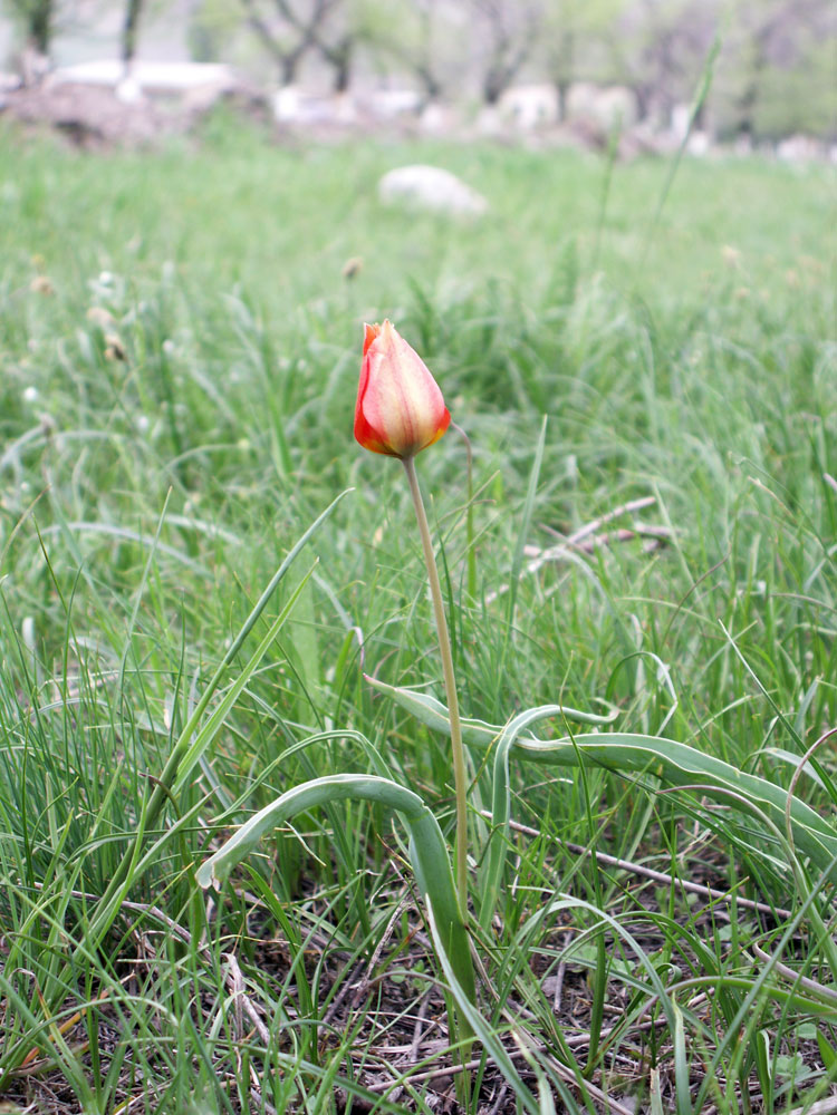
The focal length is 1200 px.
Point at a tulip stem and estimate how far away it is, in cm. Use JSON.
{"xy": [449, 685], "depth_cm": 44.5}
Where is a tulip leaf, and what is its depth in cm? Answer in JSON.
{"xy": [420, 850], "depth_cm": 46.4}
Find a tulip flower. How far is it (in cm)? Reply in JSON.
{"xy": [404, 433], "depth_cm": 44.6}
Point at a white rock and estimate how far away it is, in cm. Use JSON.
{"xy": [431, 191], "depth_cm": 319.3}
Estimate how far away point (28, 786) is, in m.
0.574
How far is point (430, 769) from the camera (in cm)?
65.1
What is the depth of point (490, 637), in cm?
66.4
